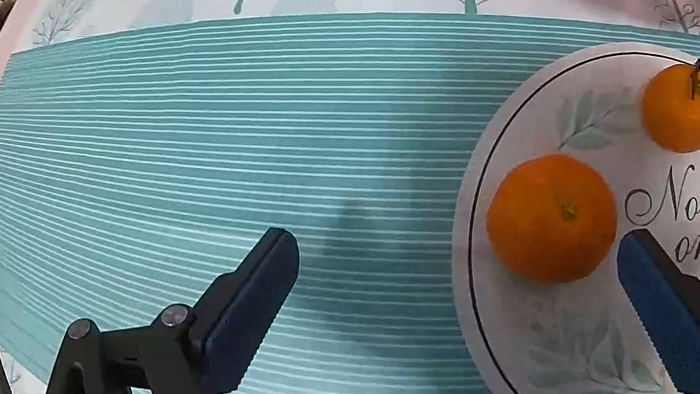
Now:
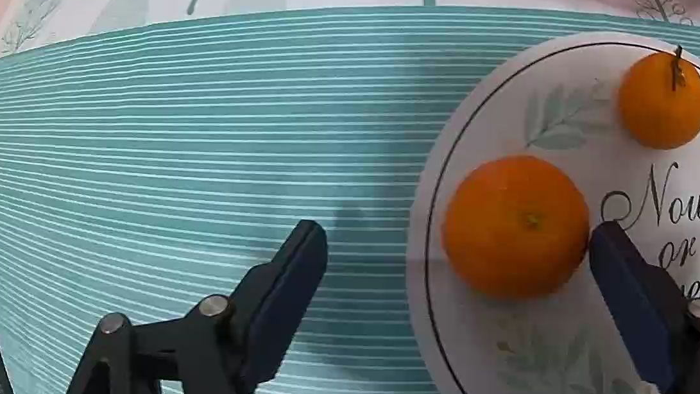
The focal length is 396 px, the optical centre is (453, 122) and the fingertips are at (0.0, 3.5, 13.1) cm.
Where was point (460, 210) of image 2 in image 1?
[503, 204]
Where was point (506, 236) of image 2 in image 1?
[543, 228]
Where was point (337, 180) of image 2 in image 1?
[385, 174]
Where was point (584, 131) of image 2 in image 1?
[611, 133]
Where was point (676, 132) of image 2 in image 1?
[694, 137]
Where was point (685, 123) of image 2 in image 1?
out of view
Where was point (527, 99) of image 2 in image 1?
[560, 103]
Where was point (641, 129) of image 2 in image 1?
[662, 134]
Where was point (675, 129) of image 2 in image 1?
[692, 135]
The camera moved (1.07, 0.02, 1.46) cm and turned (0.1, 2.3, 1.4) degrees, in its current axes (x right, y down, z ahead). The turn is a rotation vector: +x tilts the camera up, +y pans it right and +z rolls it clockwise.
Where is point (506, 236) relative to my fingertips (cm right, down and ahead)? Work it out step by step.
Match in image 1: (543, 228)
Lens distortion: too large to triangulate
Depth by eye ≈ 10.5 cm
Right of the camera ≈ 1.5 cm
Down from the camera ≈ 3.2 cm
From the fingertips = (right, down, depth) − fingertips = (1.5, 3.2, 10.5) − (0.0, 3.5, 13.1) = (1.5, -0.3, -2.6) cm
Between the fingers? yes
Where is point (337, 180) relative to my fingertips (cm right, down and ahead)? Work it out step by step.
Match in image 1: (385, 174)
Lens distortion: too large to triangulate
Depth by eye ≈ 14.2 cm
Right of the camera ≈ -4.3 cm
Down from the camera ≈ 2.2 cm
From the fingertips = (right, down, depth) − fingertips = (-4.3, 2.2, 14.2) − (0.0, 3.5, 13.1) = (-4.3, -1.3, 1.1) cm
Between the fingers? maybe
